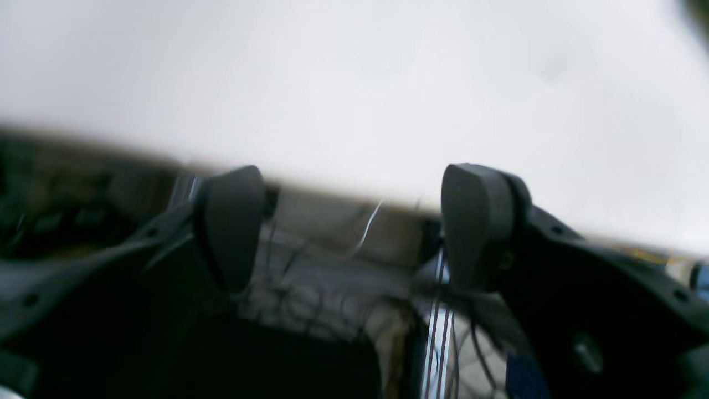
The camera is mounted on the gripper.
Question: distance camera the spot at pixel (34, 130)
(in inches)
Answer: 8.3

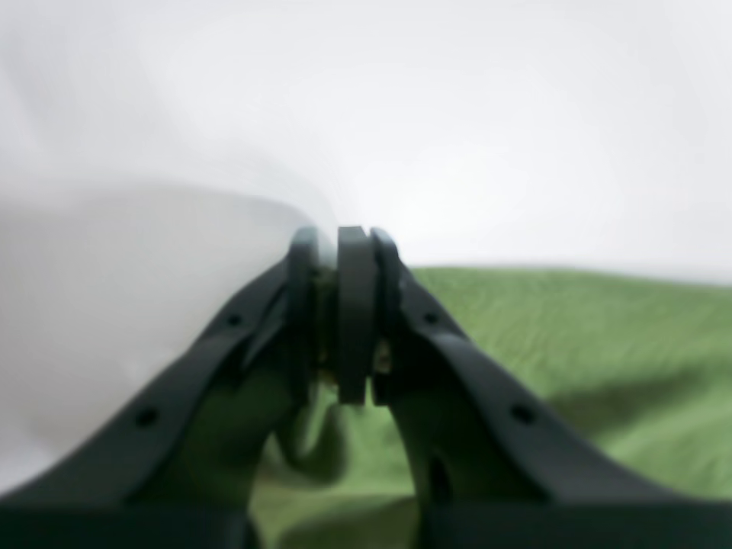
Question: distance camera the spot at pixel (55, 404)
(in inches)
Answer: 4.7

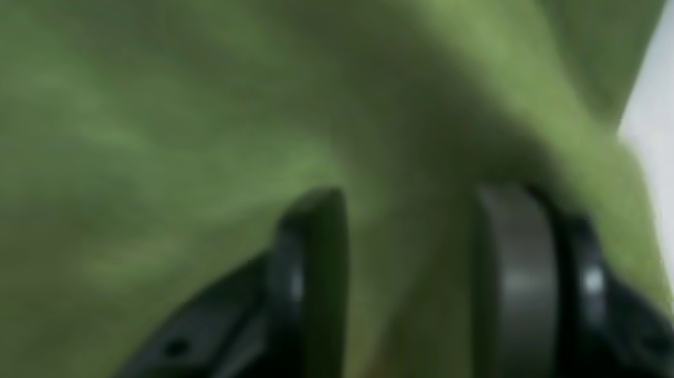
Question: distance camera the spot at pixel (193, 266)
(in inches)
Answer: 6.5

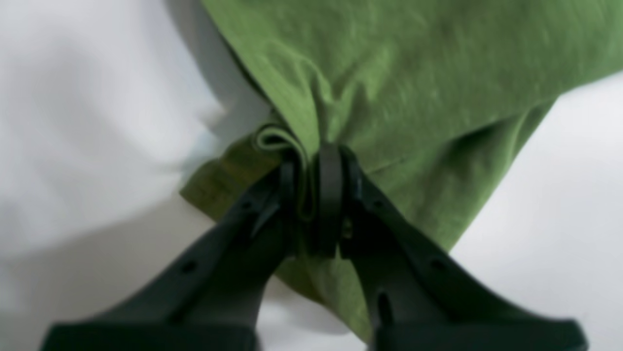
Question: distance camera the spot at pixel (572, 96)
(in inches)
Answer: 4.8

